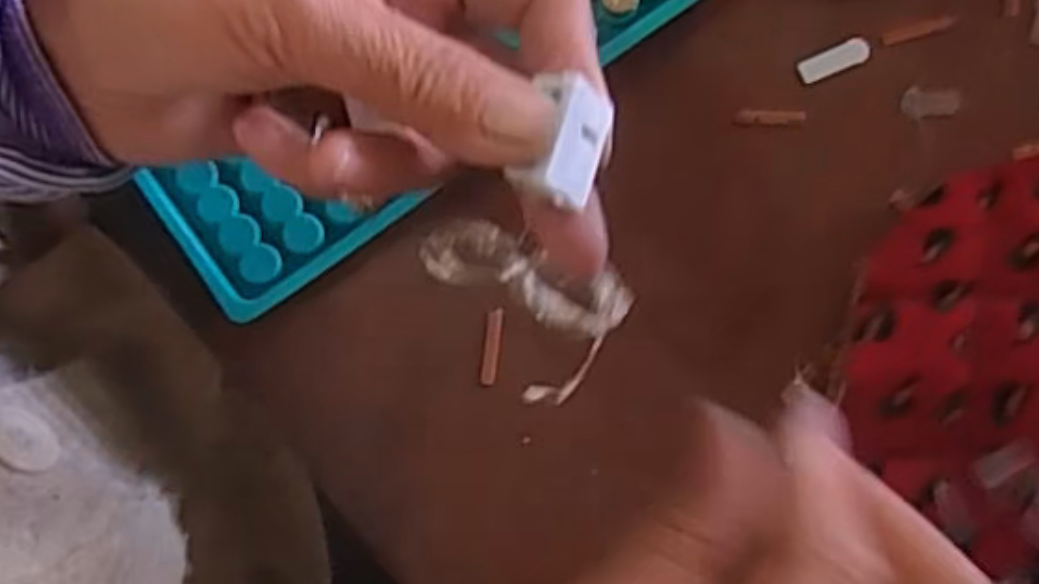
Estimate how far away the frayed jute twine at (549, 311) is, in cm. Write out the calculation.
Endpoints: (439, 228), (570, 400)
Actual span ≈ 5.4 cm
Span in pixels = √((570 − 439)² + (400 − 228)²) = 216 px
Focal length ≈ 1040 px
Depth = focal length × actual span / span in pixels = 1040 × 5.4 / 216 = 26.0 cm
